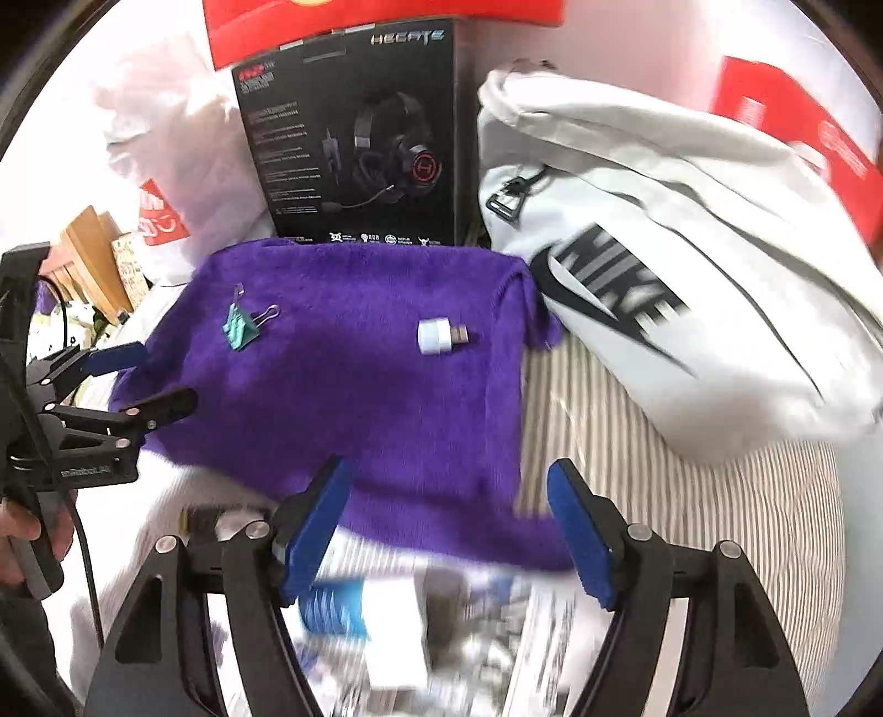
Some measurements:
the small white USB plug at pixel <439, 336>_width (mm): 25
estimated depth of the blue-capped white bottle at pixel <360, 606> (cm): 12.9
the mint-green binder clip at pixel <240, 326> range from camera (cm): 25.0
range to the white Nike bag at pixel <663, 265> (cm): 16.0
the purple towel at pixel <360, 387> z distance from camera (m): 0.234
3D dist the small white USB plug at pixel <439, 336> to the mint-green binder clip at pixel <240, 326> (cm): 17.3
